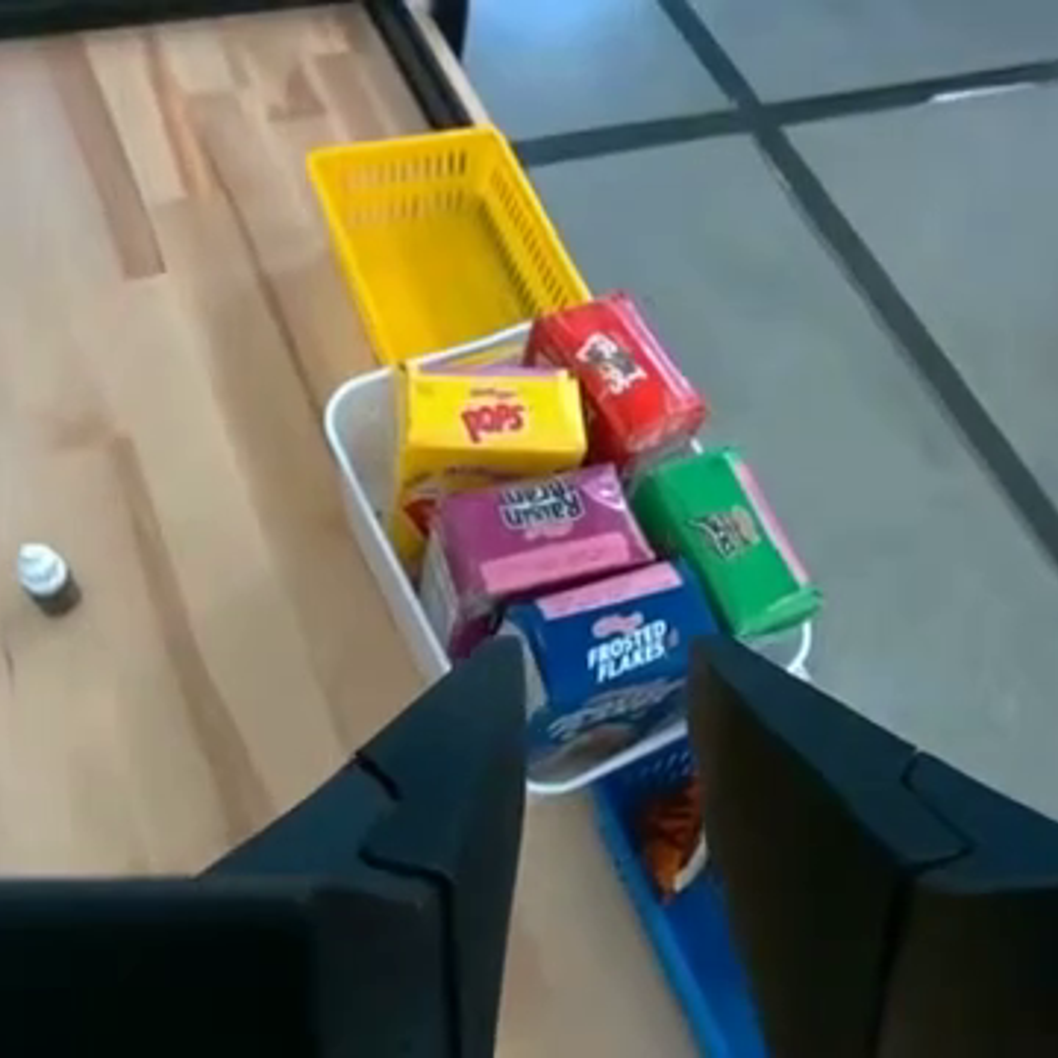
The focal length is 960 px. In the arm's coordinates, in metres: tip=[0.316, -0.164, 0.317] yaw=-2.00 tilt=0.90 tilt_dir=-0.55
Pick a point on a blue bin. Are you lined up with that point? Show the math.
Blue bin: at (665, 938)
Spot straight below the gripper: (444, 968)
Gap right in the image ≈ 0.087 m
Gap up in the image ≈ 0.010 m
Image right, in the arm's axes = (cos(yaw), sin(yaw)) = (cos(-2.00), sin(-2.00)) = (-0.416, -0.909)
Image up, in the arm's axes = (-sin(yaw), cos(yaw)) = (0.909, -0.416)
Move = gap right · image right + gap up · image up = 0.087 · (-0.416, -0.909) + 0.010 · (0.909, -0.416) = (-0.027, -0.083) m
Target = tip + move = (0.316, -0.164) + (-0.027, -0.083) = (0.289, -0.247) m
Length of the move = √((-0.027)² + (-0.083)²) = 0.087 m
Lined up (within 0.02 m)? 0.087 ≥ 0.02, so no
